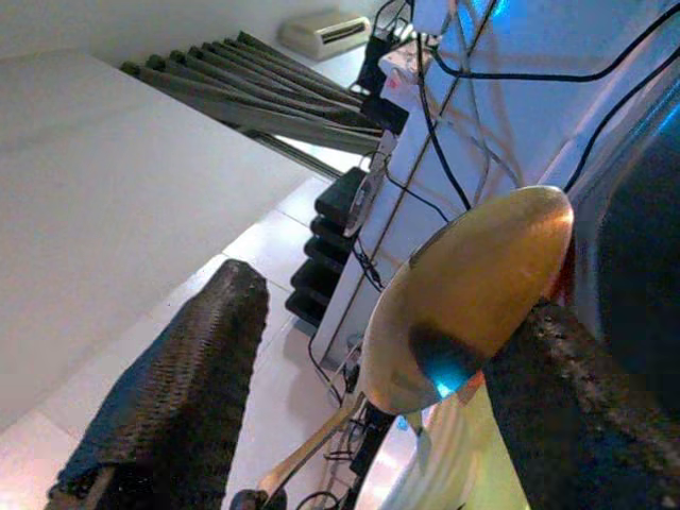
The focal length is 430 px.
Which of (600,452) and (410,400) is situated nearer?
(600,452)

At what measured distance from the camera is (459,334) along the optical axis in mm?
84

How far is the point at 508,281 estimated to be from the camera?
0.260ft

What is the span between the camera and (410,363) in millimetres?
90

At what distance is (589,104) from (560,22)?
0.100 metres

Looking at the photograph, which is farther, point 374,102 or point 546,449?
point 374,102

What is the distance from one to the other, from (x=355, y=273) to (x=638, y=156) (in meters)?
0.483

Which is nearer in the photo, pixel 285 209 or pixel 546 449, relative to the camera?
pixel 546 449

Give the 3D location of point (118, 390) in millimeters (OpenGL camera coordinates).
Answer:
(-34, -21, -64)

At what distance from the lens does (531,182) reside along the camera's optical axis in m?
0.578

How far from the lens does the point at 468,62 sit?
0.510 metres

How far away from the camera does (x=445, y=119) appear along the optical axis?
0.573 metres

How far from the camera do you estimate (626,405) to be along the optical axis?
6.1cm

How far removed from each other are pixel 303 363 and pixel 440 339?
0.933m

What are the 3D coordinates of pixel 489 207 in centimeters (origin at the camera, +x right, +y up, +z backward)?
(2.9, 0.8, -8.3)

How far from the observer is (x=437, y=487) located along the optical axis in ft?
1.103

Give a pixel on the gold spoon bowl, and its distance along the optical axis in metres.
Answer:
(468, 292), 0.081 metres

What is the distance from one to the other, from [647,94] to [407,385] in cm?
51.0
